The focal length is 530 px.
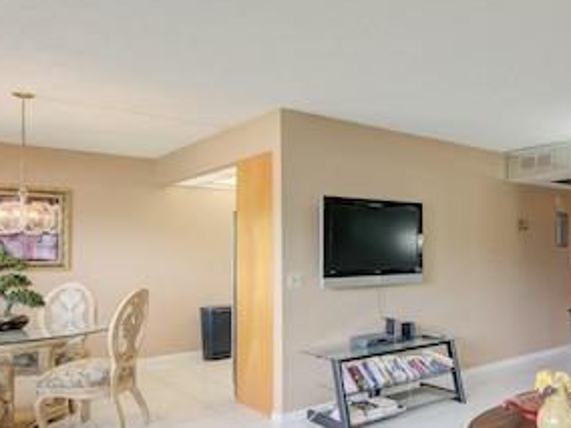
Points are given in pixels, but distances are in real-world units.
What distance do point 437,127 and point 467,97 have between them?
35.8 inches

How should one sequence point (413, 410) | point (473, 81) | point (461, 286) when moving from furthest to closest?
point (461, 286) > point (413, 410) > point (473, 81)

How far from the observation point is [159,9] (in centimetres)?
275

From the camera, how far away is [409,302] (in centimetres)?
474

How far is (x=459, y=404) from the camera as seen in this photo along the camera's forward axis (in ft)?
13.7

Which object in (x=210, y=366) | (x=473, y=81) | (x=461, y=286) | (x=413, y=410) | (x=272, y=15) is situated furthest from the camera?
(x=210, y=366)

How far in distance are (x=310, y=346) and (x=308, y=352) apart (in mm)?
113

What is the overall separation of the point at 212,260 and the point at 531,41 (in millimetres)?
4964

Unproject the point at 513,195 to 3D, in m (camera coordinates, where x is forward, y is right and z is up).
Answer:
(5.62, 2.62, 0.22)

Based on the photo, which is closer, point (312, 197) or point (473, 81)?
point (473, 81)

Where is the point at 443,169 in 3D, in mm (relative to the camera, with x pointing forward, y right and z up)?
(5096, 1604, 444)

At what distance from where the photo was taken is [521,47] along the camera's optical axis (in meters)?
2.78

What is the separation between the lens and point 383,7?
2493 mm

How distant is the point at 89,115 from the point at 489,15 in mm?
3439

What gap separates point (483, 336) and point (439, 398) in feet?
3.73

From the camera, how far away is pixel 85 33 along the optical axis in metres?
3.11

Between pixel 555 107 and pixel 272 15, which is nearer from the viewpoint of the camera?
pixel 272 15

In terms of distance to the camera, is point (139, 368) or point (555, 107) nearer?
point (555, 107)

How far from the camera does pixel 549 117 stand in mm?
4112

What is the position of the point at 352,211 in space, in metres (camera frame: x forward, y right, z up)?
(4.42, 0.60, 0.01)

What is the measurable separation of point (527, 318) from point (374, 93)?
11.4 ft

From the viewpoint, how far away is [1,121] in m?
5.18

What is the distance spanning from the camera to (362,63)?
3.21 m
